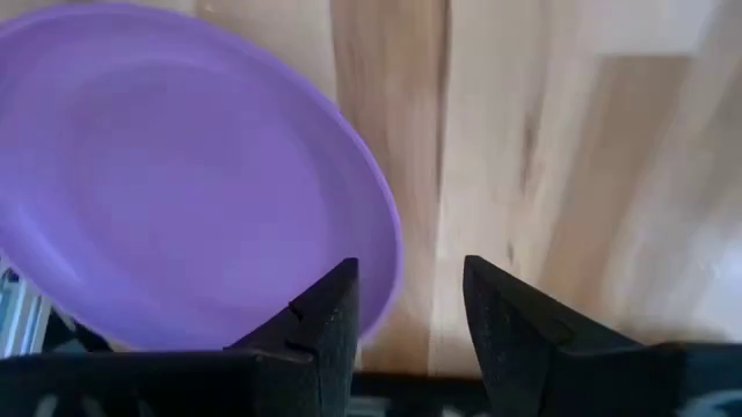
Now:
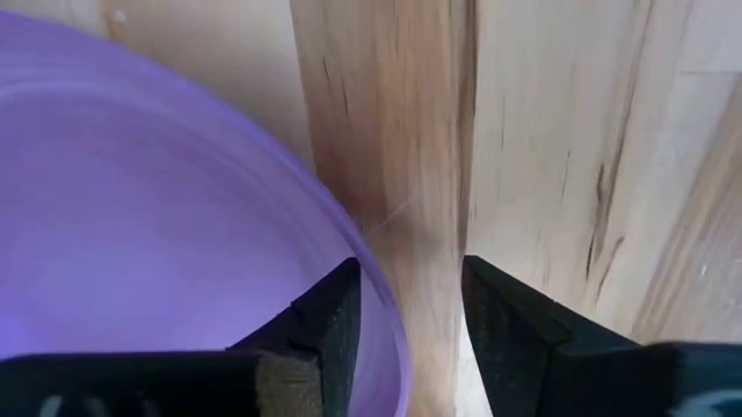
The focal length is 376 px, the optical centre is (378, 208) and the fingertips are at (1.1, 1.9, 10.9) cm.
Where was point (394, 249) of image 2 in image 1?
[393, 180]
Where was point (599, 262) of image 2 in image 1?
[530, 182]
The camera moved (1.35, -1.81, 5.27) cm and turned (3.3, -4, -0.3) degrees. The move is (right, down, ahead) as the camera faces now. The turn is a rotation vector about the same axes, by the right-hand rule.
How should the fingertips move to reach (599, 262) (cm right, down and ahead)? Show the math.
Same point in image 1: (530, 182)
Lens distortion: small
With the camera's turn undone = (530, 182) rotated by (-3.3, 4, 0.3) degrees = (561, 204)
Shift in y = 204 - 262 = -58 px
Pixels from centre = 204 - 208 = -4 px
Depth = (focal length * move down - pixels from centre * move ahead) / shift = (376 * (-1.81) - (-4) * 5.27) / (-58) = (-680.56 - (-21.08)) / (-58) = -659.48 / (-58) = 11.4 cm
Right of the camera = (x - centre x) * depth / focal length = (599 - 378) * 11.4 / 376 = 6.7 cm
Down from the camera = (y - centre y) * depth / focal length = (262 - 208) * 11.4 / 376 = 1.6 cm
From the fingertips = (right, down, depth) - fingertips = (6.7, 1.6, 11.4) - (1.1, 1.9, 10.9) = (5.6, -0.3, 0.5) cm
Between the fingers? no
